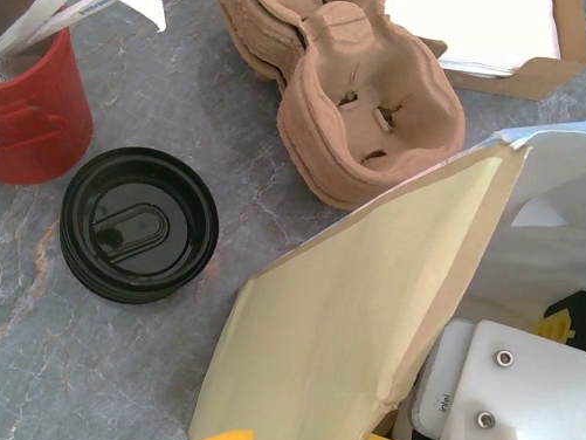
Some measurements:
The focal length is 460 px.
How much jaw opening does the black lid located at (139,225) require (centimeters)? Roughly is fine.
approximately 9 centimeters
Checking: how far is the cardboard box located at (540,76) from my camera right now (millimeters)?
approximately 412 millimeters
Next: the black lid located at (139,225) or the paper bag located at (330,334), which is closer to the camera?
the paper bag
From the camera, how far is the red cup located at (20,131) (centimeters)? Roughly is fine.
approximately 24 centimeters
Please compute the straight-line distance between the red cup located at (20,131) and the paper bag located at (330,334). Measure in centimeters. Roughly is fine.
approximately 22 centimeters
